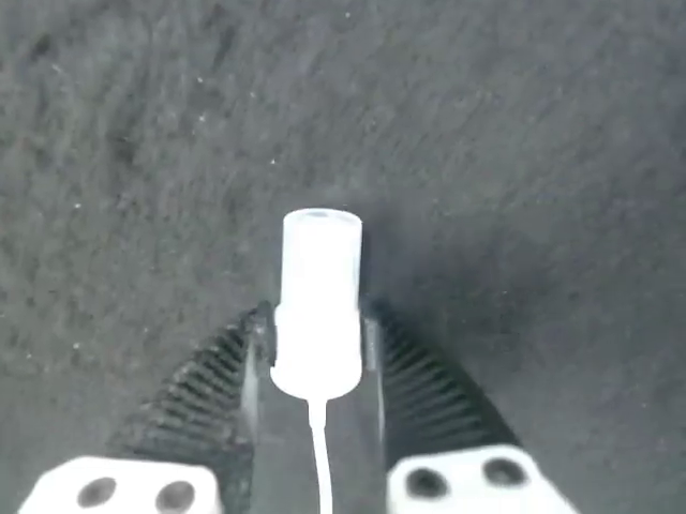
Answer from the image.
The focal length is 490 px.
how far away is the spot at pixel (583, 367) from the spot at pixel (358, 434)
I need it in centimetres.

6.5 cm

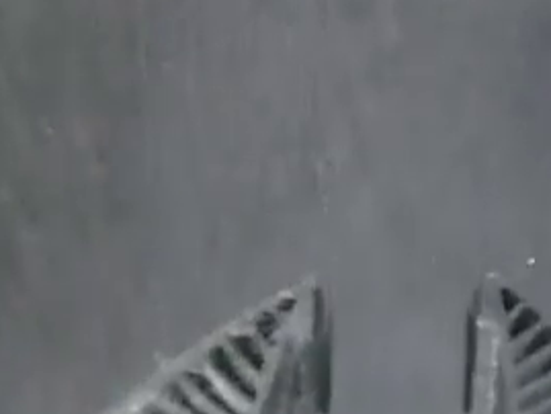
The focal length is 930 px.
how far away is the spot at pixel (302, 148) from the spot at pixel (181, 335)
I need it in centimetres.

5.1 cm

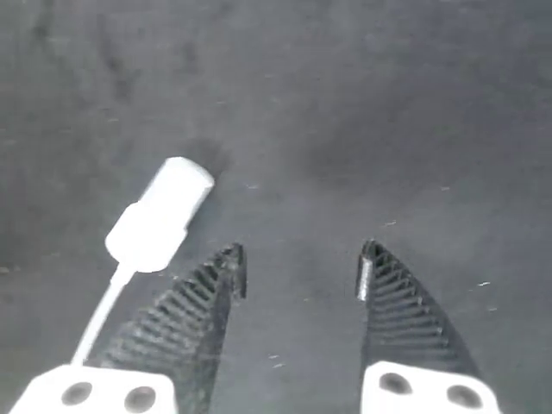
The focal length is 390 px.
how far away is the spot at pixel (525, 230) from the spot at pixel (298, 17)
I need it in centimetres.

11.2 cm

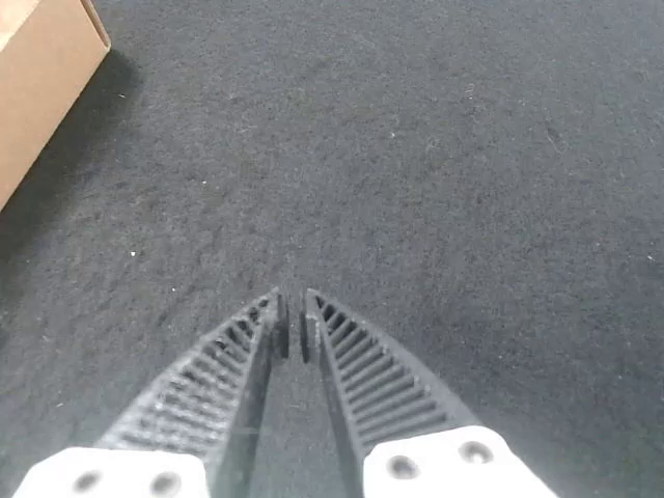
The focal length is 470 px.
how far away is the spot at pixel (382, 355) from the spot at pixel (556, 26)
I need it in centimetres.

22.7 cm

